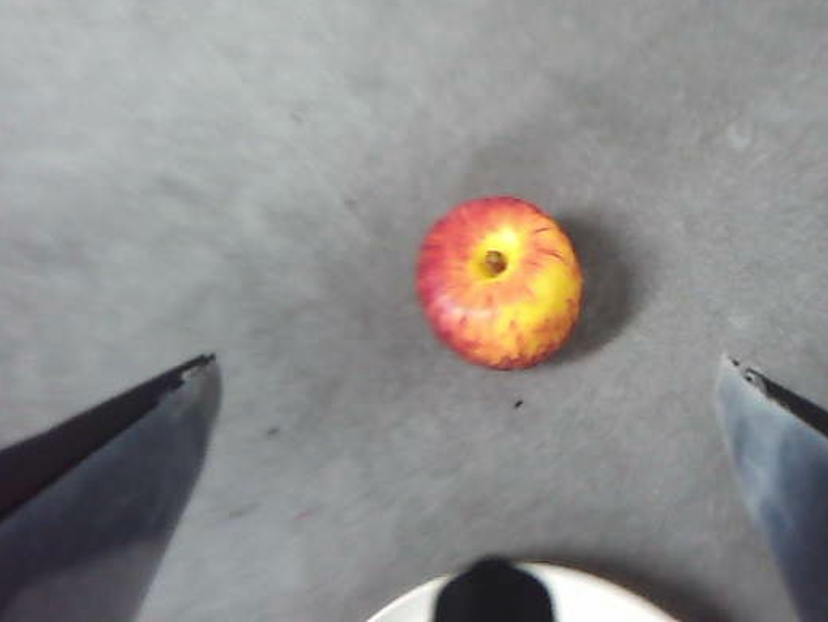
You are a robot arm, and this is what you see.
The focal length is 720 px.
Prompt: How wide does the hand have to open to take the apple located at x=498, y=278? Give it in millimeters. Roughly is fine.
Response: roughly 71 mm

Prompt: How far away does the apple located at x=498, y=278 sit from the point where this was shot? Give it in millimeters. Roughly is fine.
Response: roughly 281 mm

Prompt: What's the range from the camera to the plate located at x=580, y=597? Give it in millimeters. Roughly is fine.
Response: roughly 277 mm

